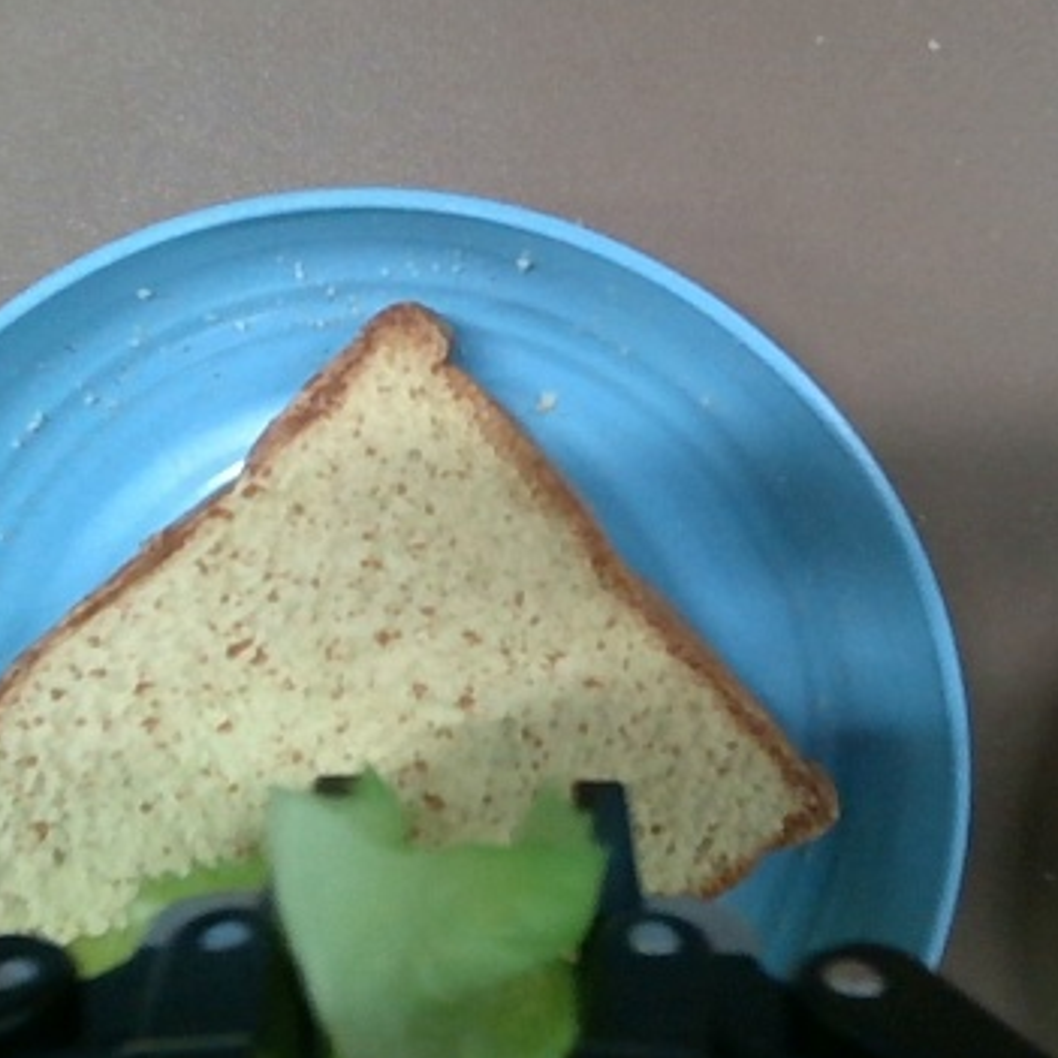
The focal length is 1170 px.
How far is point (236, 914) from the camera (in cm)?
12.1
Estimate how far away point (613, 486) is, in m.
0.21
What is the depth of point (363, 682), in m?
0.20
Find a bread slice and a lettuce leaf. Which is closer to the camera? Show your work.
Bread slice: at (372, 634), depth ≈ 19.6 cm
Lettuce leaf: at (432, 905), depth ≈ 12.5 cm
Comparison: 12.5 < 19.6
Answer: lettuce leaf
